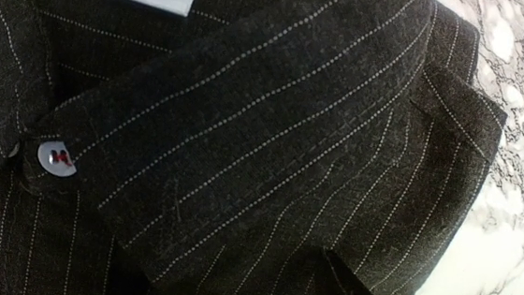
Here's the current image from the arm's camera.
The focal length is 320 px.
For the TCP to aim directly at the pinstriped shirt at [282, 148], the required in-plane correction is 8 mm right and 45 mm up.
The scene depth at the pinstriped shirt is 76 mm.
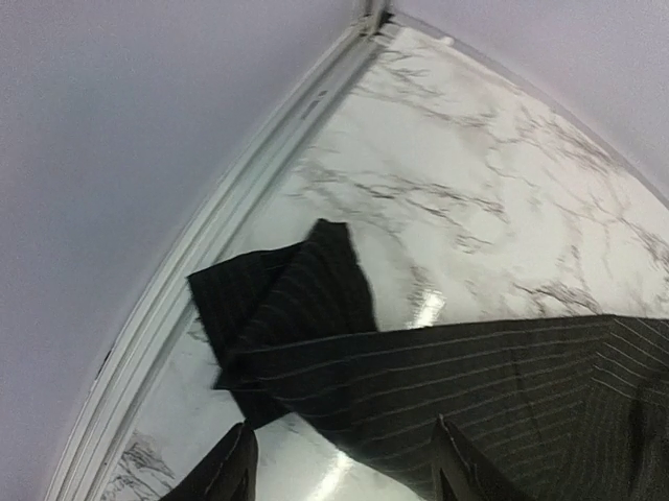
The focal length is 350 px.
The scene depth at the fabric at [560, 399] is 230 mm.
